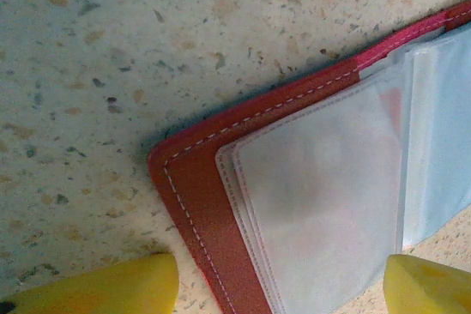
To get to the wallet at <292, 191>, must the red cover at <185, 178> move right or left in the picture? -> right
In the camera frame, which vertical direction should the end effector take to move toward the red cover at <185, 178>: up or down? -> up
